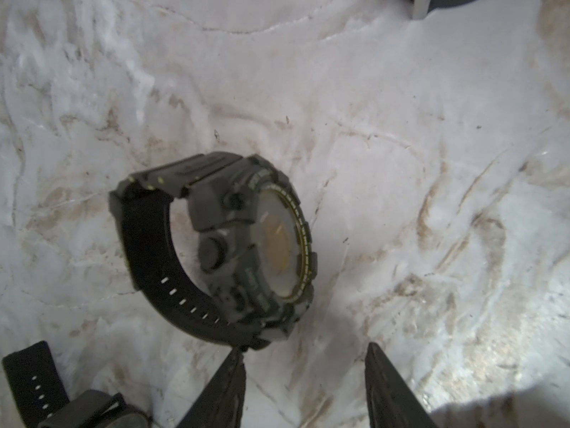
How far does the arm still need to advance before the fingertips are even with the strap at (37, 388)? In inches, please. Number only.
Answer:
1.0
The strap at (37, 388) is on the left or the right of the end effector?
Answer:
left
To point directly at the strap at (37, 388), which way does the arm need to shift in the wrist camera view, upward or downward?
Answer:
down
